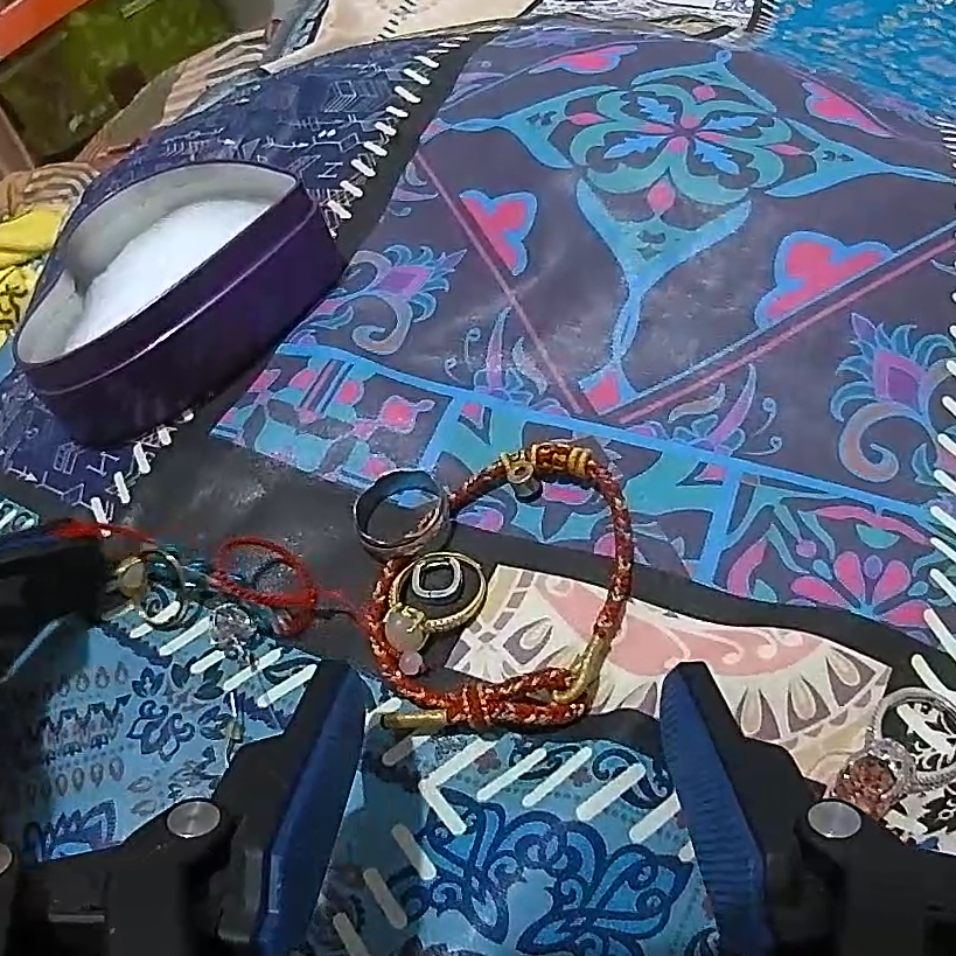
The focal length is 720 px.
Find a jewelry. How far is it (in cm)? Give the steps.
Location: (406, 482)
Endpoints: (357, 527), (447, 502)
Size in the image = sqrt((447 - 357)^2 + (527 - 502)^2) = 93 px
Actual size: about 2.1 cm
Distance = focal length * actual size / size in the image = 720 * 2.1 / 93 = 16.3 cm
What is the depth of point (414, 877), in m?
0.109
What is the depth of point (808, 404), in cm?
16.1
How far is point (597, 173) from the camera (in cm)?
19.3
